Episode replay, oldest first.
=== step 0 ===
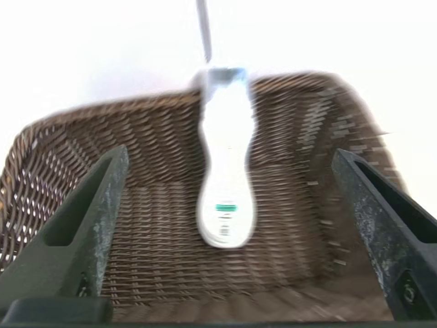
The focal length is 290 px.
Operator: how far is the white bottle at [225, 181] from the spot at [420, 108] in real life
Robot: 0.24 m
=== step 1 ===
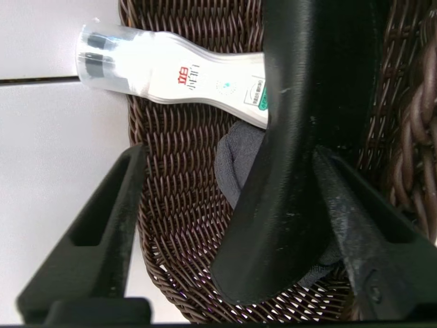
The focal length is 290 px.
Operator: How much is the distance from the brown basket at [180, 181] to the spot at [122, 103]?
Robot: 0.08 m
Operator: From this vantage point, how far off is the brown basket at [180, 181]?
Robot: 0.26 m
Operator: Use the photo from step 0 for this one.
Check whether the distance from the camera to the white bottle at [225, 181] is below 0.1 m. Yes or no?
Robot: No
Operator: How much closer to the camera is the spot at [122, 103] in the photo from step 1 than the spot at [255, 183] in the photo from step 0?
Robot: 0.09 m
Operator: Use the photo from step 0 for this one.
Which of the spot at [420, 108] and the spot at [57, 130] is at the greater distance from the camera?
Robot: The spot at [420, 108]
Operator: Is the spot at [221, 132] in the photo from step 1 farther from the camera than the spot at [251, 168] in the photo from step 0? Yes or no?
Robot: No
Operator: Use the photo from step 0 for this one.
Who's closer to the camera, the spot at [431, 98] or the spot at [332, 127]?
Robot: The spot at [332, 127]
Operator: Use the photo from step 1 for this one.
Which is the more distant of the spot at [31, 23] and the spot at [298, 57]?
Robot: The spot at [31, 23]
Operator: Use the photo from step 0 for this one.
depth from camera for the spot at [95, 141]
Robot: 0.28 m
